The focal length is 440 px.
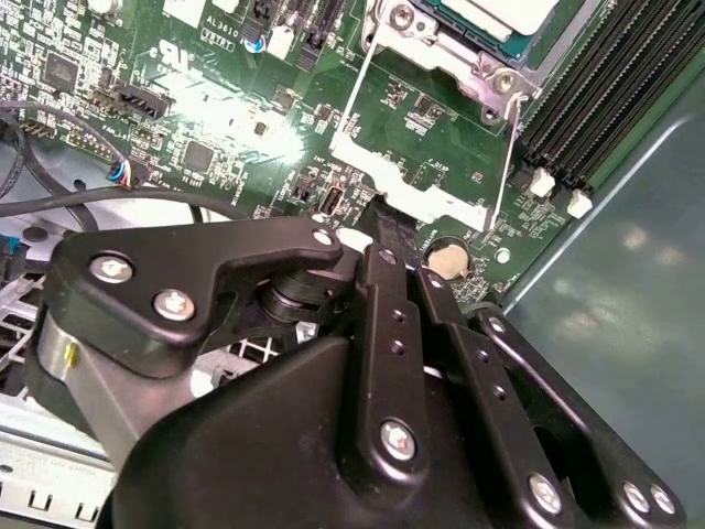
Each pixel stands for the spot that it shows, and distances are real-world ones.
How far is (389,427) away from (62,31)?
18.6 centimetres

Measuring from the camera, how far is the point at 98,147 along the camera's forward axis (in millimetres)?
185

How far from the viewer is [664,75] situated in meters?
0.168

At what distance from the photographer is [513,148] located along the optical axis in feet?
0.603

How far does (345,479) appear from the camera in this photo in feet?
0.200

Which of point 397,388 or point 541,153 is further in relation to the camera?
point 541,153

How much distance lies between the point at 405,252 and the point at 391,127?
0.069 metres

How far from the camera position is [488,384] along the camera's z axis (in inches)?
3.36

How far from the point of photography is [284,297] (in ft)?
0.356

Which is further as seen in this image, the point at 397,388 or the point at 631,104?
the point at 631,104

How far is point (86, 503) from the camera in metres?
0.180

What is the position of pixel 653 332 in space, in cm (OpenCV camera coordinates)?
(10.3, 2.4, 14.7)

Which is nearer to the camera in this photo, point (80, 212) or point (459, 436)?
point (459, 436)

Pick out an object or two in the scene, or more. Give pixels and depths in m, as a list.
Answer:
- thin locking lever (506, 165): 0.181 m

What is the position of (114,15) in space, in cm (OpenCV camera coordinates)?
(-8.7, -9.1, 15.9)

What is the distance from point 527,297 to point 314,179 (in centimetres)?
11.7

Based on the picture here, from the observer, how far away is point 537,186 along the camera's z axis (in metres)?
0.175

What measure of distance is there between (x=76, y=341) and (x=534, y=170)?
0.170 meters
